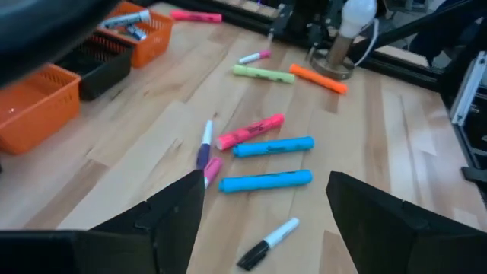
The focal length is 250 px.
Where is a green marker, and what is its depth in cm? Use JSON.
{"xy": [278, 76], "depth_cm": 47.5}
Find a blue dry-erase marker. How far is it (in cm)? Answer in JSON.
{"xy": [283, 145], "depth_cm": 34.9}
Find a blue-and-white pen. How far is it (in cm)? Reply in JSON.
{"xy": [203, 152], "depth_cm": 32.3}
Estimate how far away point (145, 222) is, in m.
0.06
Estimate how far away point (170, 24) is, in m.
0.45
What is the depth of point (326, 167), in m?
0.36
